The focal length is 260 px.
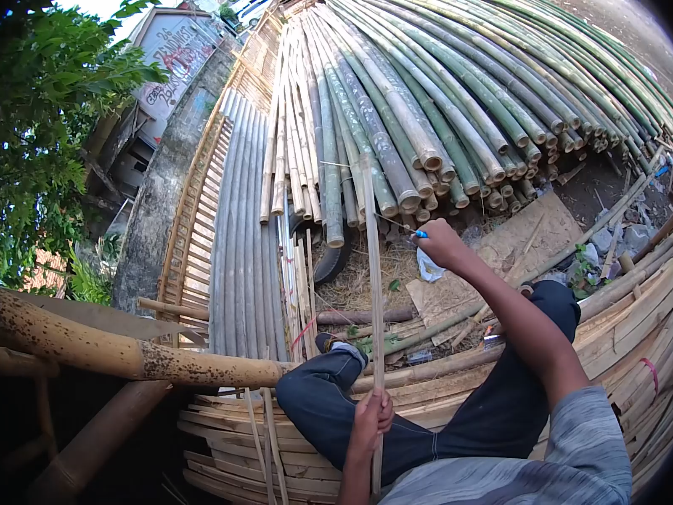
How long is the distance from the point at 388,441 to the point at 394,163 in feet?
3.265

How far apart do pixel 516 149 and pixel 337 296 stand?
1.384 m

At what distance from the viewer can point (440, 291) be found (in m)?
1.365

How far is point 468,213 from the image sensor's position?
1393mm

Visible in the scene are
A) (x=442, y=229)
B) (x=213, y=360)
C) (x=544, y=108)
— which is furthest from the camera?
(x=544, y=108)

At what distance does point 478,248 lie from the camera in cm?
140.2

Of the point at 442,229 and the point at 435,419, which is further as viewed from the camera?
the point at 435,419

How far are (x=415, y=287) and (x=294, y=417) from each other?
1131mm

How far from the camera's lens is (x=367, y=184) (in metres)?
0.438

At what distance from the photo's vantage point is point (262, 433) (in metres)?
0.710

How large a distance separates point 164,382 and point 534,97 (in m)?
1.717

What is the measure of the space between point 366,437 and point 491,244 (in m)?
1.362

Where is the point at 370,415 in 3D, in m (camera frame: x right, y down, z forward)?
(0.057, 0.265, 0.358)

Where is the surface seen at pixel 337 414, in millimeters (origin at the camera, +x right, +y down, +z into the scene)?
(4, 338, 463)

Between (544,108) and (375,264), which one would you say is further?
(544,108)

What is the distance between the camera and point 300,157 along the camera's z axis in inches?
73.66

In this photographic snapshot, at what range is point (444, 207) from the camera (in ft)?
4.715

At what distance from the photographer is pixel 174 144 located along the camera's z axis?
180.08 inches

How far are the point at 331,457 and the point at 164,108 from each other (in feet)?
22.947

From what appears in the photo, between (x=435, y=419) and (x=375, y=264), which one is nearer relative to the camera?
(x=375, y=264)

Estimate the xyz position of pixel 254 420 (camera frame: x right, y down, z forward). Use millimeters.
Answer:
(-289, 610, 757)

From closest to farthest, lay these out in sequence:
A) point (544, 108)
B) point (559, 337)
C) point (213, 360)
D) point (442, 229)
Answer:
point (559, 337) → point (442, 229) → point (213, 360) → point (544, 108)

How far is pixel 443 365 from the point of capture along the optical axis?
639mm
